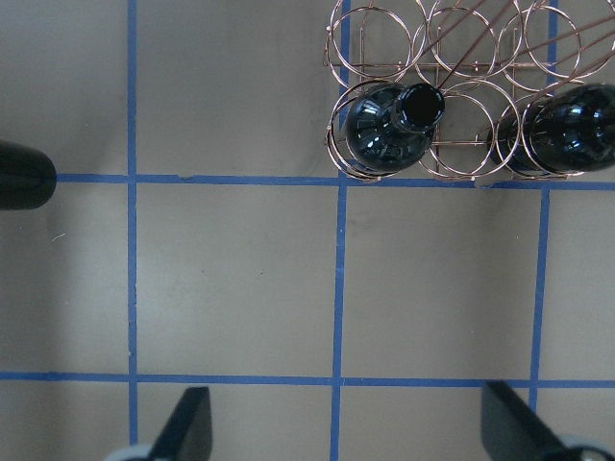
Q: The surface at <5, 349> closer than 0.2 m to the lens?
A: No
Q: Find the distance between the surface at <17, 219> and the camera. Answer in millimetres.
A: Roughly 520 mm
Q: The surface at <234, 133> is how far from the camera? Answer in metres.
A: Roughly 0.513 m
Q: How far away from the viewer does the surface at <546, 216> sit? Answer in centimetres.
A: Roughly 52.1 cm
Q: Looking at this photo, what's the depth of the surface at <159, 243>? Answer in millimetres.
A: Roughly 522 mm
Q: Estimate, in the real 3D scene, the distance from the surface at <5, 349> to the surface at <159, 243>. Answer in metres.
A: Roughly 0.230 m
